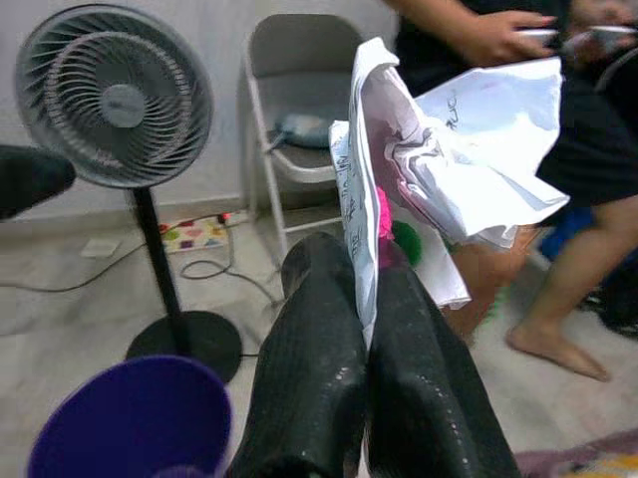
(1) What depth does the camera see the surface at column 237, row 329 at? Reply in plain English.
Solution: In this image, the depth of the surface at column 237, row 329 is roughly 110.2 centimeters.
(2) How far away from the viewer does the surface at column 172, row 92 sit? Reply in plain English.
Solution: The surface at column 172, row 92 is at a depth of 62.7 centimeters.
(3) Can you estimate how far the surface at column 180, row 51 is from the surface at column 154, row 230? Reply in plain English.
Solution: The Euclidean distance from the surface at column 154, row 230 to the surface at column 180, row 51 measures 35.7 centimeters.
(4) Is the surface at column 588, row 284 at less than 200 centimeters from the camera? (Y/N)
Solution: Y
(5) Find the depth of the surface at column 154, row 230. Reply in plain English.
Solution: The surface at column 154, row 230 appears at a camera distance of 81.2 centimeters.
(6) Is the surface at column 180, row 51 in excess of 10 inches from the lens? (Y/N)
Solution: Y
